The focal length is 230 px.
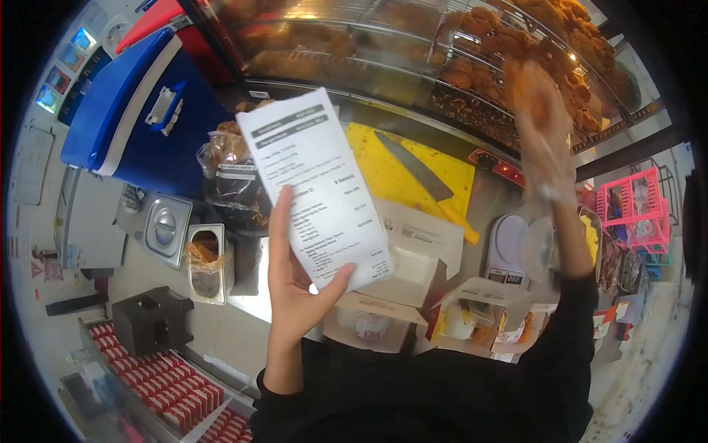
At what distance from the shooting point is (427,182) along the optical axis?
0.515 metres

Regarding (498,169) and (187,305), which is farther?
(187,305)

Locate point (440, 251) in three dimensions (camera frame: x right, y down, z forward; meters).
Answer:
(0.173, 0.047, 0.429)

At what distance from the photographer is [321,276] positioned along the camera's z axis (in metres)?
0.213

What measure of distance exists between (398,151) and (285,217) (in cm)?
42.8

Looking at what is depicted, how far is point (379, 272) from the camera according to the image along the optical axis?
8.75 inches

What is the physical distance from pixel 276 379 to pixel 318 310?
152mm

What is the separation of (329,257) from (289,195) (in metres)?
0.066

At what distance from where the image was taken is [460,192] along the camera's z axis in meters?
0.512

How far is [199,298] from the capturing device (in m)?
0.413

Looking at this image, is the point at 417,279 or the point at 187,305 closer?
the point at 417,279

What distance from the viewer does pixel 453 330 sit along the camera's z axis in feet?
1.532

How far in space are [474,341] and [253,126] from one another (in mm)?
601

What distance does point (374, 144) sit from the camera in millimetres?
537

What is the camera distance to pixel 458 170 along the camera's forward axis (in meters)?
0.522

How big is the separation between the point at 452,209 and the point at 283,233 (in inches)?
17.23

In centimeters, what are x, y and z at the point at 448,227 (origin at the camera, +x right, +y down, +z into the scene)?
(16.6, -0.1, 37.7)

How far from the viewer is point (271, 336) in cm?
21.2

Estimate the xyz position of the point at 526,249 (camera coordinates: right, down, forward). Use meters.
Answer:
(0.466, 0.058, 0.481)

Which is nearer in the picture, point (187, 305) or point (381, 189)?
point (381, 189)

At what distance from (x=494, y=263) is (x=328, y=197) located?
0.493m
